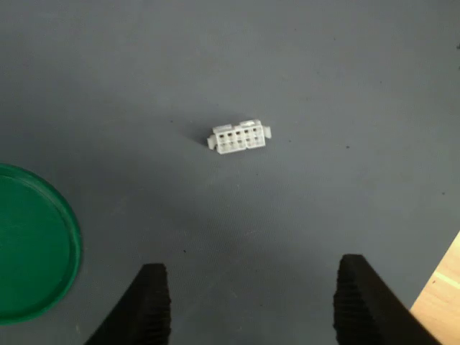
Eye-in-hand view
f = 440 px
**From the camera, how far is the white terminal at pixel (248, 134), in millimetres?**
Roughly 206 mm

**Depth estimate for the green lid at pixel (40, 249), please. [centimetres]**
Roughly 22.7 cm

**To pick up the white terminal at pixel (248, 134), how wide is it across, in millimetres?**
Roughly 12 mm

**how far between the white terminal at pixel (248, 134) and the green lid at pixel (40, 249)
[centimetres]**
Roughly 12.3 cm

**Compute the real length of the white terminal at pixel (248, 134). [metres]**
Roughly 0.031 m

